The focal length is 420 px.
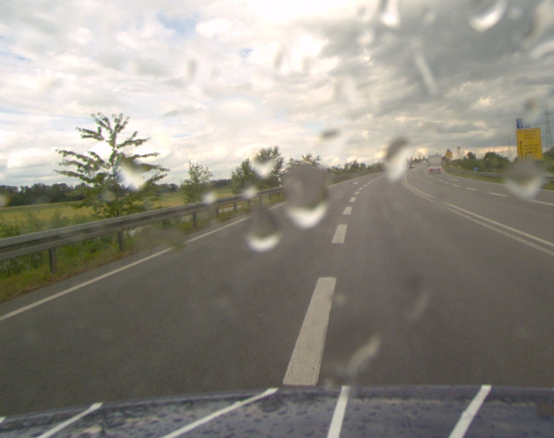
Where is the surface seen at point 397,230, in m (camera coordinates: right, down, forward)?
(3.38, 0.31, 11.06)

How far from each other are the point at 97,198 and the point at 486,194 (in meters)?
20.5

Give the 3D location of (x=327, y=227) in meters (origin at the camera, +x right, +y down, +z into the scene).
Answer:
(1.59, 0.26, 12.30)

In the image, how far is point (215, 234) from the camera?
1210 cm

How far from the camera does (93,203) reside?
2057cm

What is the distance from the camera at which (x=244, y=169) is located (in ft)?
134

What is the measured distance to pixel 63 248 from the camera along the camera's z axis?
791 cm

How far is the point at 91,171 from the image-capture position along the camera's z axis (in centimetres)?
1957

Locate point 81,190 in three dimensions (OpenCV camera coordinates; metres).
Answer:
(-8.20, -1.36, 19.72)

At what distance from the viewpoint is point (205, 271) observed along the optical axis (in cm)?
760

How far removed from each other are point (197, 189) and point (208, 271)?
78.2 ft

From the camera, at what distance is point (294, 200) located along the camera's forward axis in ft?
77.4

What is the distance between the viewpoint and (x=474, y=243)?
8480 mm

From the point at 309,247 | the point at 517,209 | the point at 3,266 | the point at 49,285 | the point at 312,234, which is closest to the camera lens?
the point at 3,266

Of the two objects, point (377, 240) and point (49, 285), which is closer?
point (49, 285)

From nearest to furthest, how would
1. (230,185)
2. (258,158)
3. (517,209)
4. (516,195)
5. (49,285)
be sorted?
1. (49,285)
2. (517,209)
3. (516,195)
4. (230,185)
5. (258,158)

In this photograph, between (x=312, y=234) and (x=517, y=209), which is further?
(x=517, y=209)

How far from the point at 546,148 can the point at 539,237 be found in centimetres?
2882

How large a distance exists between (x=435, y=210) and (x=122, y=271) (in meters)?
11.5

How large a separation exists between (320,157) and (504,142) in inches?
1493

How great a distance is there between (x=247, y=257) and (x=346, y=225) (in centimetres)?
476

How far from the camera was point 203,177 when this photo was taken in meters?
30.9

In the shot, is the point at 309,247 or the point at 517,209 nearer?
the point at 309,247
